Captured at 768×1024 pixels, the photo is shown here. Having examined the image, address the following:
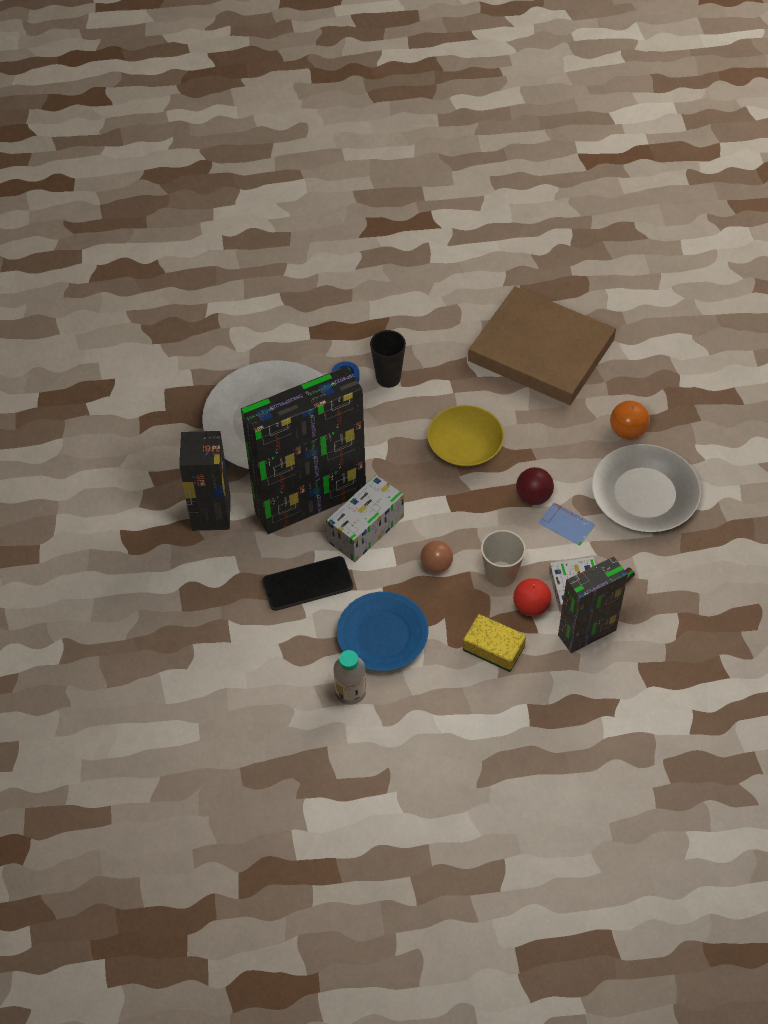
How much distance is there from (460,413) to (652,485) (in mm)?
372

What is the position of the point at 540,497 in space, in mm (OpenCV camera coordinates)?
(274, -25, 2801)

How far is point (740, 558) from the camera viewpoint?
2775mm

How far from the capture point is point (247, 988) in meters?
2.354

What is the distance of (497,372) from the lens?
118.69 inches

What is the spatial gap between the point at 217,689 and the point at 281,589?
0.213 metres

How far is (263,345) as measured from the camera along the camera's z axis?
120.72 inches

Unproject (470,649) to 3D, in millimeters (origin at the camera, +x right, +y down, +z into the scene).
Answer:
(144, 228, 2659)

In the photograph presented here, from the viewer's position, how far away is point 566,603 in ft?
8.501

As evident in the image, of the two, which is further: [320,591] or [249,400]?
[249,400]

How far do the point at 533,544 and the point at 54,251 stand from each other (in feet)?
3.830

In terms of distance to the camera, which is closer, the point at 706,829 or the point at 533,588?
the point at 706,829

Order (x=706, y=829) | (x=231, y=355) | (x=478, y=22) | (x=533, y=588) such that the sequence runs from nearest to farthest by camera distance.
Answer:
(x=706, y=829) < (x=533, y=588) < (x=231, y=355) < (x=478, y=22)

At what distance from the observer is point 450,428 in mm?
2936

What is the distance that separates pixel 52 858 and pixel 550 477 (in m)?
1.057

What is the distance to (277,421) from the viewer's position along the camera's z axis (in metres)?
2.586

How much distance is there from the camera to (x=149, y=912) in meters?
2.422
